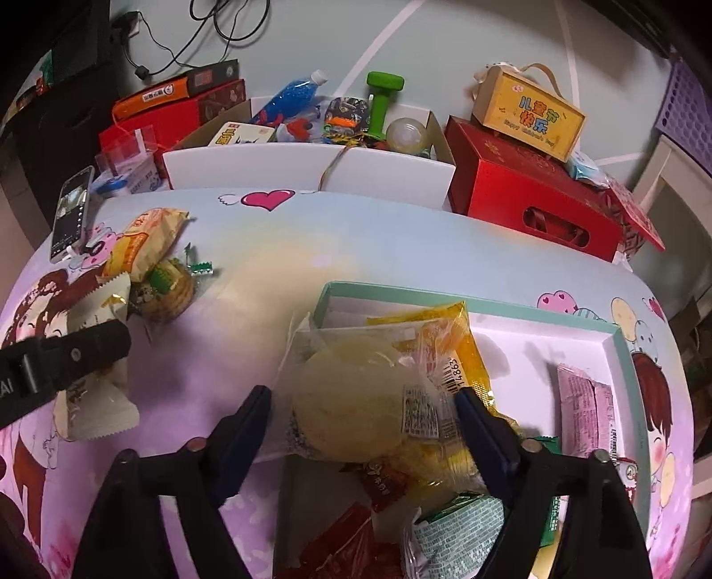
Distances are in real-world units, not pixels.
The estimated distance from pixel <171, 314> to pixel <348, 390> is 15.3 cm.
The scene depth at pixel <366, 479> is 12.5 cm.
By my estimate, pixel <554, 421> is 15.8 cm from the camera.
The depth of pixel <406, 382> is 11.8 cm.
